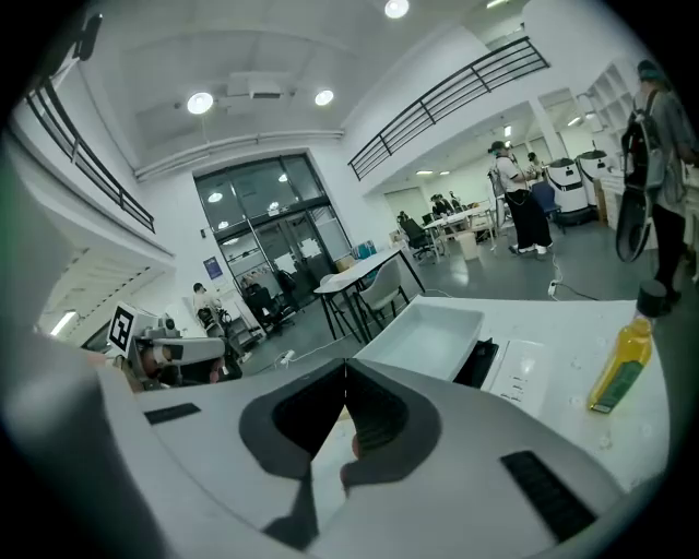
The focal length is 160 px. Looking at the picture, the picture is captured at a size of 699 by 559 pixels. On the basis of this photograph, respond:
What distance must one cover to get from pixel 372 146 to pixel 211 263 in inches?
214.98

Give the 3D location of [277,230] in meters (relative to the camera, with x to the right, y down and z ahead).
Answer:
(-1.921, -1.322, 4.265)

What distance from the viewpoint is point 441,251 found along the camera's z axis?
3365 millimetres

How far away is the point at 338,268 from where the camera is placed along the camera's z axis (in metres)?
4.854

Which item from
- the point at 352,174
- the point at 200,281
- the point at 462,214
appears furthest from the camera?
the point at 352,174

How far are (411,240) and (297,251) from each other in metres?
2.998

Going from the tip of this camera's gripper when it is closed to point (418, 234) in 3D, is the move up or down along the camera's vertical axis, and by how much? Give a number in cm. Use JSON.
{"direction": "up", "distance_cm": 92.8}

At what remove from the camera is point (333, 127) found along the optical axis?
4.580 meters

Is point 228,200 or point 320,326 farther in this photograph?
point 228,200

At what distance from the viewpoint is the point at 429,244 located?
2.895 metres

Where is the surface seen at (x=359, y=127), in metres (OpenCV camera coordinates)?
(0.384, -4.887, 4.222)

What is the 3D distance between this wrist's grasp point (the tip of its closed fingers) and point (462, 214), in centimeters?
309.8

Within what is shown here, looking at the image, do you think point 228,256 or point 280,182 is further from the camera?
point 280,182

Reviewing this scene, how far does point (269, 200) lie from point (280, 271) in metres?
2.108

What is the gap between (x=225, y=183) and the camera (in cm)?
357.2

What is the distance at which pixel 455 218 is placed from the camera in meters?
2.248

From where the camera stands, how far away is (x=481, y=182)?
5164 mm

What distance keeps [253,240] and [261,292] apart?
5.473ft

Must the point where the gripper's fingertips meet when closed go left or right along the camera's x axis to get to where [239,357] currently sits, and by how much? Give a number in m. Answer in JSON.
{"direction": "left", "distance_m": 2.138}

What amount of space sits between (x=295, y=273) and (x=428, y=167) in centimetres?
535.3

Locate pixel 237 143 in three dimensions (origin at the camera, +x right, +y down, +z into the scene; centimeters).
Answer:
(-293.7, -361.1, 318.2)

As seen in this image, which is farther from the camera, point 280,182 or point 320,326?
point 280,182

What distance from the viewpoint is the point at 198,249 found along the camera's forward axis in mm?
2973

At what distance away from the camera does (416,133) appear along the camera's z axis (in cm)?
322.9

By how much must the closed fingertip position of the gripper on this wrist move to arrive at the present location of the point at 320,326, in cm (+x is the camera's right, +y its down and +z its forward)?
(-46.7, 78.1, 268.3)

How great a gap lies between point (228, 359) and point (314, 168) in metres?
5.676

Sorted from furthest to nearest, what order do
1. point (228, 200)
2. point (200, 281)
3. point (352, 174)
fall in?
point (352, 174) → point (228, 200) → point (200, 281)
